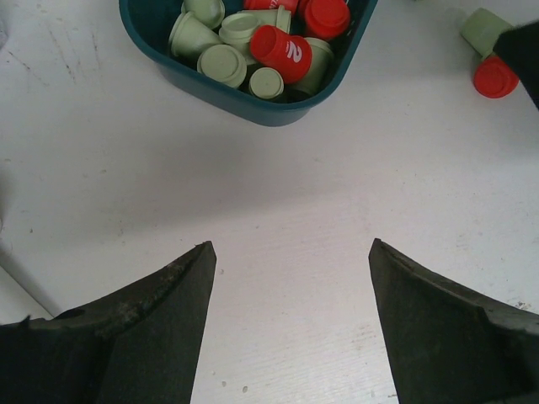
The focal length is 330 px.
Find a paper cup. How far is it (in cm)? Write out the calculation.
Pixel: (189, 38)
Opposite edges: (176, 56), (204, 25)
Size in pixels = √((204 - 176)² + (56 - 25)²) = 42 px
Physical size ≈ 3.2 cm
Depth = focal length × physical size / size in pixels = 330 × 3.2 / 42 = 25.1 cm
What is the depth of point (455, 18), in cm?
31.9
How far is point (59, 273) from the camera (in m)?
0.249
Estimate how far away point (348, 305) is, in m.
0.269
